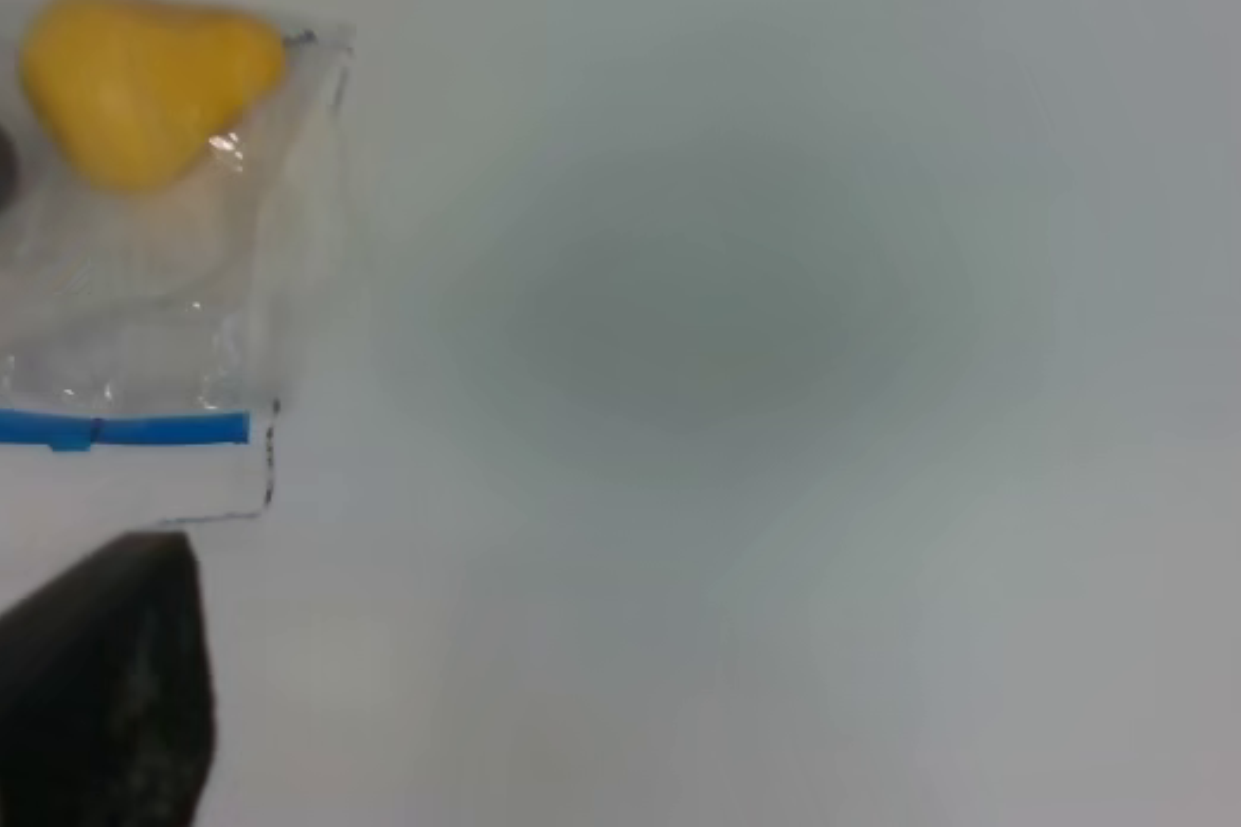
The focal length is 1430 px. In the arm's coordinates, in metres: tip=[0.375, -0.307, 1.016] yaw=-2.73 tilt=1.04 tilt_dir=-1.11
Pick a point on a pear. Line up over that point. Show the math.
Pear: at (141, 81)
Spot straight below the gripper: below the picture
Gap right in the picture ≈ -0.208 m
Gap up in the picture ≈ 0.296 m
Picture right, in the arm's axes = (cos(yaw), sin(yaw)) = (cos(-2.73), sin(-2.73)) = (-0.916, -0.400)
Picture up, in the arm's axes = (-sin(yaw), cos(yaw)) = (0.400, -0.916)
Move = gap right * picture right + gap up * picture up = -0.208 * (-0.916, -0.400) + 0.296 * (0.400, -0.916) = (0.309, -0.188) m
New position = tip + move = (0.375, -0.307) + (0.309, -0.188) = (0.684, -0.495) m
Length of the move = sqrt(0.309^2 + (-0.188)^2) = 0.362 m
Lined up before the move (within 0.02 m)? 0.362 >= 0.02, so no
